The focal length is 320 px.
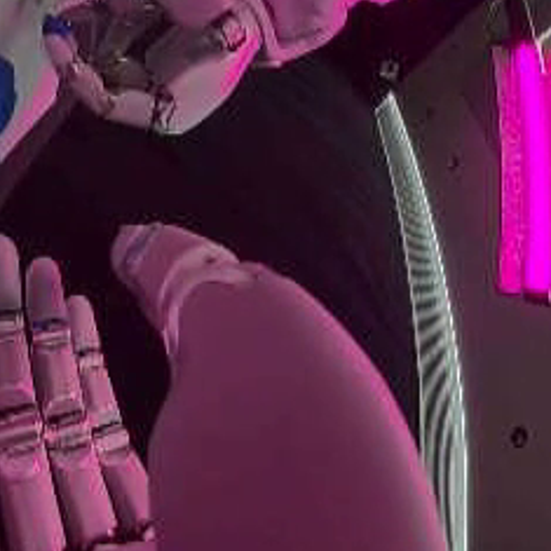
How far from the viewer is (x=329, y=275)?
157.7 centimetres

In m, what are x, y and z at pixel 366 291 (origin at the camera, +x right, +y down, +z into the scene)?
(0.516, 0.061, 1.791)

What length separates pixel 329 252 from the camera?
1645 mm

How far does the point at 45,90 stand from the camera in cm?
27.1

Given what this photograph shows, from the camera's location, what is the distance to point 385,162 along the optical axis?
2.790 metres

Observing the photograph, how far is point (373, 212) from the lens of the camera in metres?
2.215

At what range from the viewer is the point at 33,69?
223 mm

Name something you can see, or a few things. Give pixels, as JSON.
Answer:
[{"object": "glowing pink light strip", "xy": [531, 167]}]

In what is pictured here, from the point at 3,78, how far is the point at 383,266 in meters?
2.078

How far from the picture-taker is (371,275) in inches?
74.46

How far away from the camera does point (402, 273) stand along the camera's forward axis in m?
2.233

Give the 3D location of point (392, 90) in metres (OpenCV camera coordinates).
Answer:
(1.249, -1.504, 3.084)
